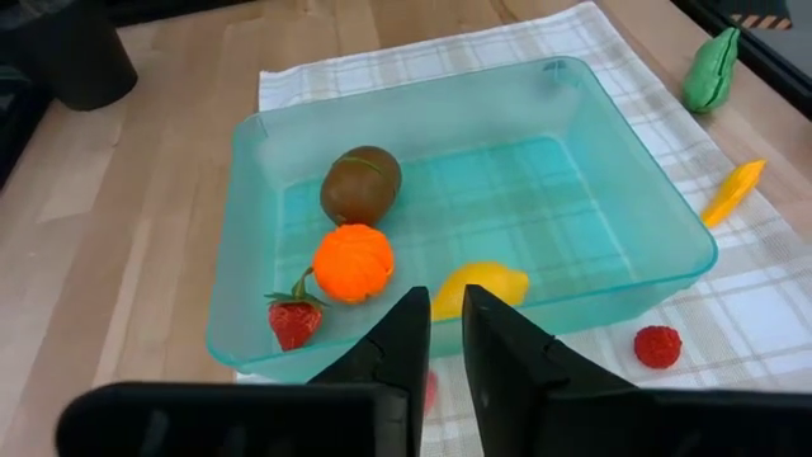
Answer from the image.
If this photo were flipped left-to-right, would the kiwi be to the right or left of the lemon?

Right

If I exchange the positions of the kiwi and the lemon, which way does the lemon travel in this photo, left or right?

Left

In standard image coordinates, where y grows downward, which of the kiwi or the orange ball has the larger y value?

The orange ball

